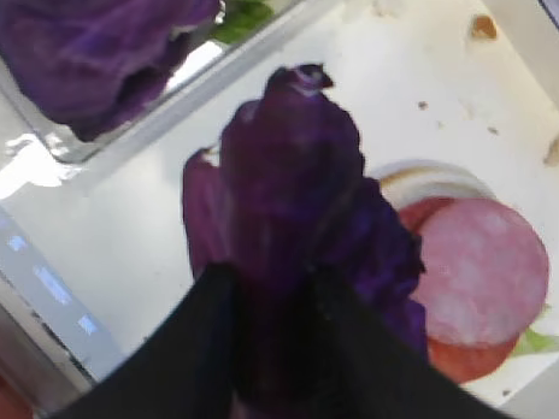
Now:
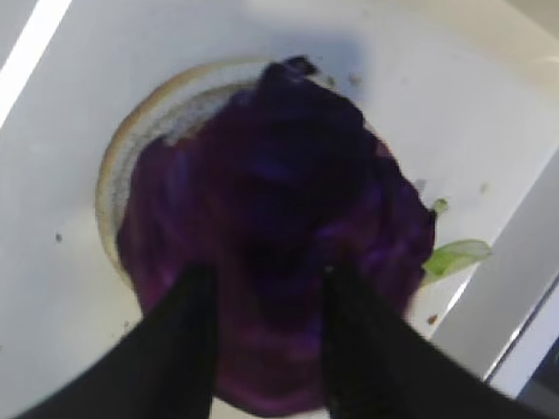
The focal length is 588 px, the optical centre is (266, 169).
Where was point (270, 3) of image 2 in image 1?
[484, 146]
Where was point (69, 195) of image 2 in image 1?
hidden
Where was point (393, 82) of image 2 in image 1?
[537, 221]
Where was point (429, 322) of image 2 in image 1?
[503, 393]
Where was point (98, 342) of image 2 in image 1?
hidden
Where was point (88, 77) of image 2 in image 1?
[368, 148]
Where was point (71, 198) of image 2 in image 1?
hidden
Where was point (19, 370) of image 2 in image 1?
hidden
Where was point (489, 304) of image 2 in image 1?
[554, 390]
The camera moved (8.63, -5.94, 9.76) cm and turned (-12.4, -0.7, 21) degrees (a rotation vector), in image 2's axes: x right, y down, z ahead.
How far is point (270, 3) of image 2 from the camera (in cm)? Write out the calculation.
Same point in image 1: (484, 146)
Lens distortion: small
With the camera's turn undone = (484, 146) rotated by (12.4, 0.7, -21) degrees = (455, -66)
Shift in x = 455 - 270 = 185 px
Pixels from centre = 455 - 266 = 189 px
Depth = (focal length × move right - pixels from centre × move ahead) / shift = (588 × 8.63 - 189 × 9.76) / 185 = (5074.44 - 1844.64) / 185 = 3229.8 / 185 = 17.5 cm
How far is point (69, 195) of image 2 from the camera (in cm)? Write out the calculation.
Same point in image 1: hidden, so can't triangulate
Estimated depth ≈ 18.1 cm
